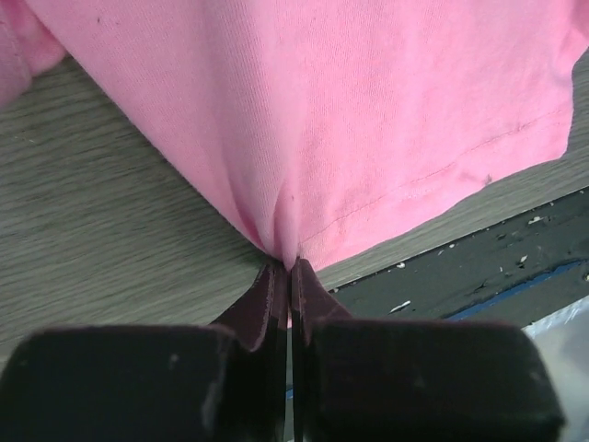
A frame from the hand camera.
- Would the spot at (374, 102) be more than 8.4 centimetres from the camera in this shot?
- yes
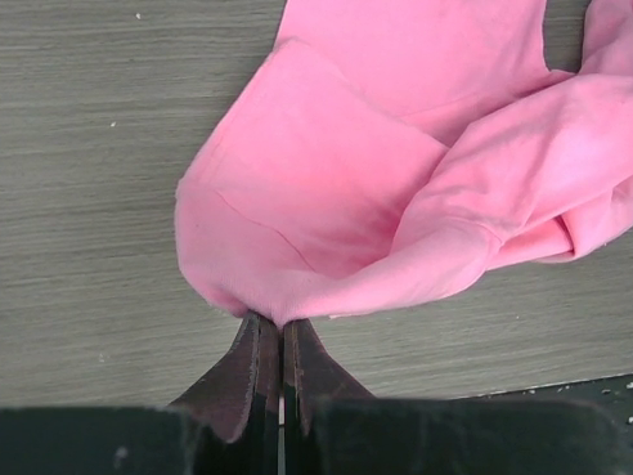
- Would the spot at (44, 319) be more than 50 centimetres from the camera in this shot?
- no
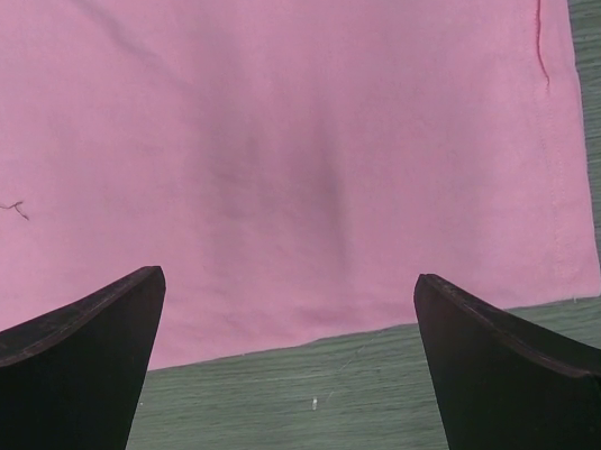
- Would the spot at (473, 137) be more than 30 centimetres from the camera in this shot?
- no
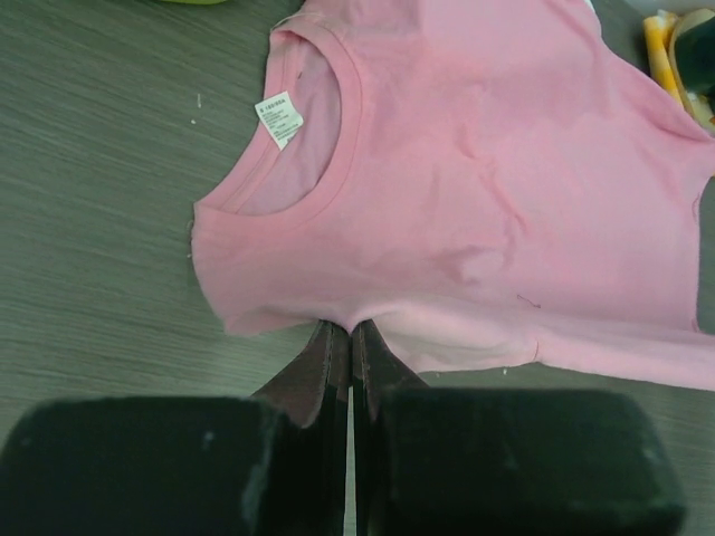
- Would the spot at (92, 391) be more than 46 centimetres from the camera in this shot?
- no
